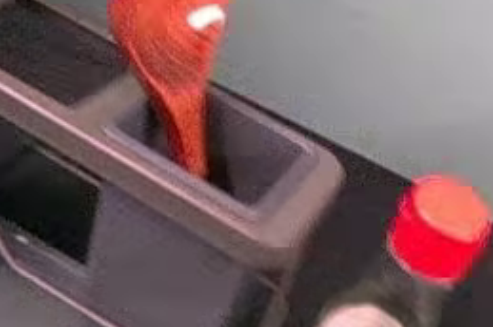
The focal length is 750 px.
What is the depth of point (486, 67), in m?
0.819
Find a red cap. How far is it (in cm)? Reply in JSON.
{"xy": [444, 223], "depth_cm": 25.4}
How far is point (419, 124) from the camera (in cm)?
88.4
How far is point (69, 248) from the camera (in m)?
0.414
